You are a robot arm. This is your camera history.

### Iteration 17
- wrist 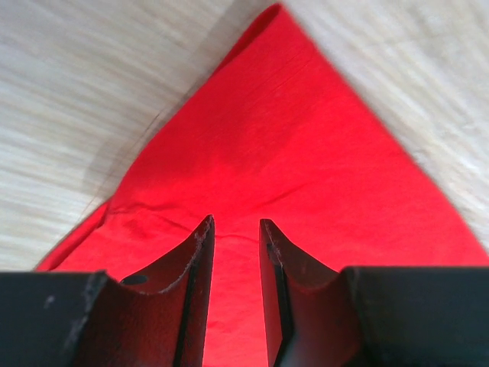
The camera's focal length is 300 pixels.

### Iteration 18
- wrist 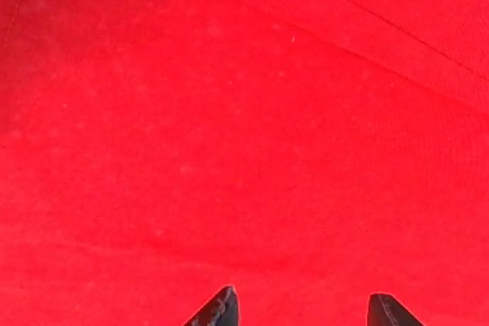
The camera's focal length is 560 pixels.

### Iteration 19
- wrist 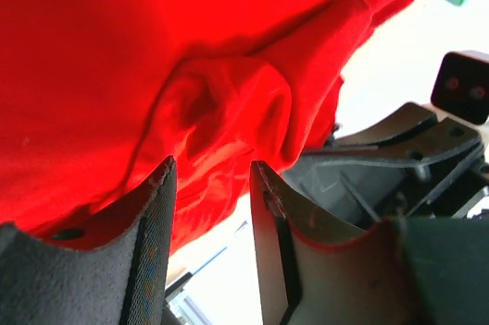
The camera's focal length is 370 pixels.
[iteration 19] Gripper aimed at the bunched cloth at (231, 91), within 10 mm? no
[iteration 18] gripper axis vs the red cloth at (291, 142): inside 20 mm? no
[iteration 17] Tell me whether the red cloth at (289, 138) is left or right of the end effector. right
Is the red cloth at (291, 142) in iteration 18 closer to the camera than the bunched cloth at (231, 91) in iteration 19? no
